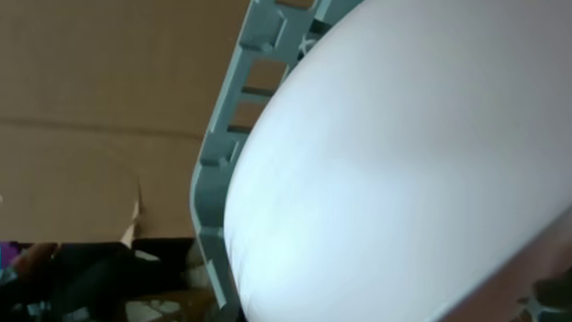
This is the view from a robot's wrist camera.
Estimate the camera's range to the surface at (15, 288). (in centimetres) Roughly 157.2 centimetres
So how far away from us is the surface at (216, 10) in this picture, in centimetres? Roughly 35.3 centimetres
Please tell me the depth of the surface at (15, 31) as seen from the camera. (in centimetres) Roughly 30.7 centimetres
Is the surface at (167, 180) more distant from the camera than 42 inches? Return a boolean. False
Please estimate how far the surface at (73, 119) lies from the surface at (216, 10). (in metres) Roughly 0.148 metres
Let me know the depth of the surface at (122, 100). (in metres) Roughly 0.372 metres
